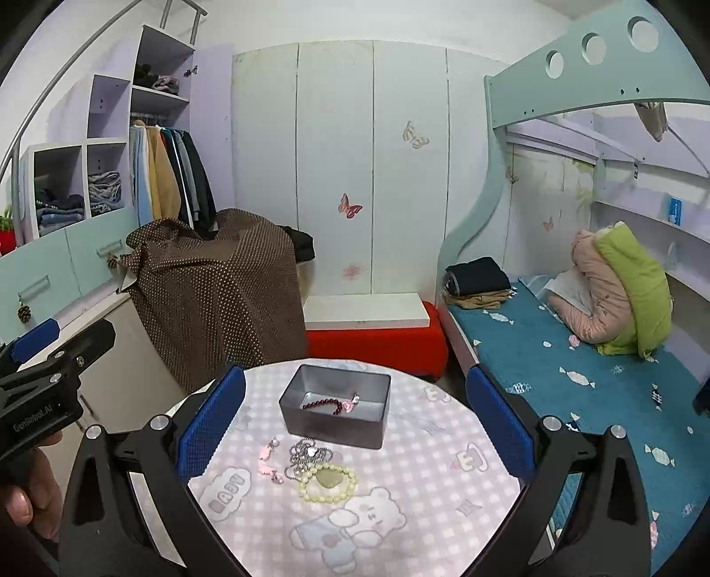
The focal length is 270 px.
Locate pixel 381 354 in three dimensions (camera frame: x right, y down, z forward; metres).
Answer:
(0.129, 0.317, 1.298)

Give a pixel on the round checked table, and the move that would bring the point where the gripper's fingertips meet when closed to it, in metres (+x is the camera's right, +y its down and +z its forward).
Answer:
(413, 471), offset (0.076, 0.202, 0.168)

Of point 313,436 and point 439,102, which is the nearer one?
point 313,436

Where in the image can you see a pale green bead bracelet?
[329,484]

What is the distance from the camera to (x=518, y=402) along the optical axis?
74 mm

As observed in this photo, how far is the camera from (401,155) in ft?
4.134

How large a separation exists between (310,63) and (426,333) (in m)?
1.510

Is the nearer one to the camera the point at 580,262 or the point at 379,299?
the point at 580,262

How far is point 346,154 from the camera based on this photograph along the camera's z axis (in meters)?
1.266

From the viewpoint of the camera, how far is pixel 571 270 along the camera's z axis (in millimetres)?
1093

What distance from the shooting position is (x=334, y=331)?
4.217ft

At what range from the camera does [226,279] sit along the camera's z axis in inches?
28.17

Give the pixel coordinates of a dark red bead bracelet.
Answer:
[321, 403]

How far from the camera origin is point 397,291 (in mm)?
1552

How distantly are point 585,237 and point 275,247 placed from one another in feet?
4.707

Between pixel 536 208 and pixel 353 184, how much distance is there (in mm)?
1081

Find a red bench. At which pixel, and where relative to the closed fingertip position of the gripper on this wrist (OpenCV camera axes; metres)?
[377, 342], offset (0.107, 0.213, 1.141)

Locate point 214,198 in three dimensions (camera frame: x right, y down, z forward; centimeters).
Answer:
(-74.3, -48.1, 126.9)

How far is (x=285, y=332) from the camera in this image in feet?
3.432

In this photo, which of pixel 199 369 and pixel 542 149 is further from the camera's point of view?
pixel 542 149

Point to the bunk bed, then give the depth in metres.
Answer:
(577, 377), 0.727 metres

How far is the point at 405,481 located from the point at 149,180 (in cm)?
122.8

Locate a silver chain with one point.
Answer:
(309, 455)
